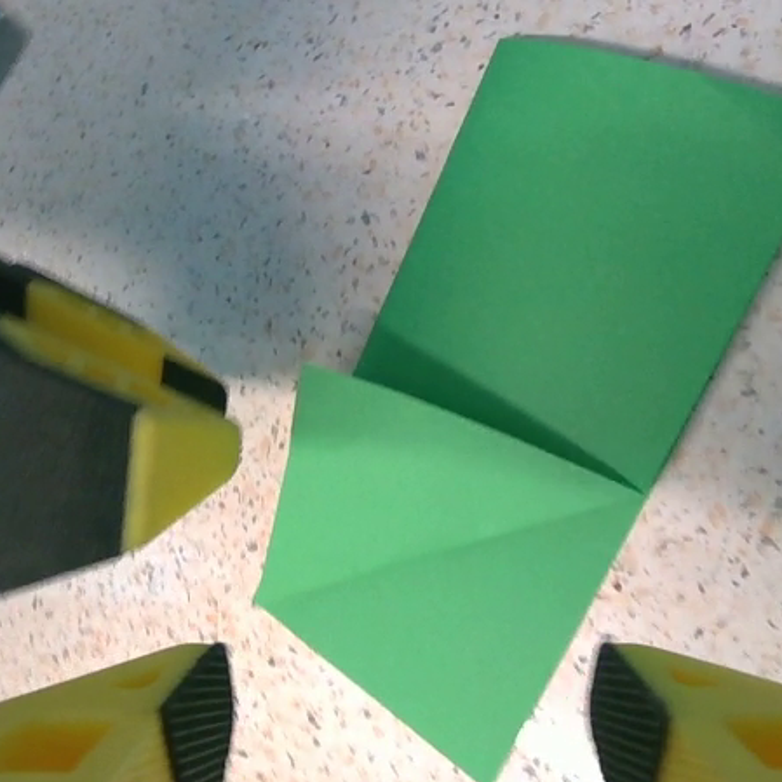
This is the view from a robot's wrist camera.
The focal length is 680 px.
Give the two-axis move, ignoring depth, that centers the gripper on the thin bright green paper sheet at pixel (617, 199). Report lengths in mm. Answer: 57 millimeters to the right, 45 millimeters up.
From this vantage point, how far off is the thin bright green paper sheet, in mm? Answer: ~186 millimeters.
